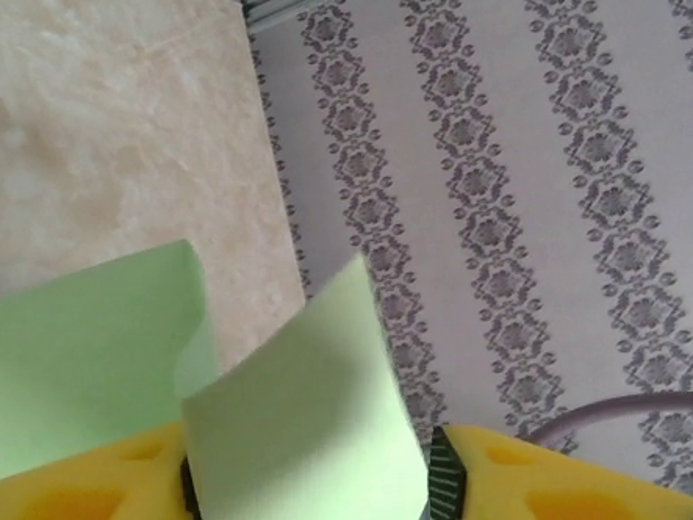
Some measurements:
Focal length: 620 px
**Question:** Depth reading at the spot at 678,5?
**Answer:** 0.63m

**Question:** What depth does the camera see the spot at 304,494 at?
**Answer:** 0.08m

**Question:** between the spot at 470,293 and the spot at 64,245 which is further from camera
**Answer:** The spot at 470,293

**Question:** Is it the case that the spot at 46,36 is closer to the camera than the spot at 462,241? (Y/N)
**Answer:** Y

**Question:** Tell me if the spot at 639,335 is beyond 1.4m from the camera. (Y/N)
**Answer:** N

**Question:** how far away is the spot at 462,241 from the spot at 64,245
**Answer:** 0.45m

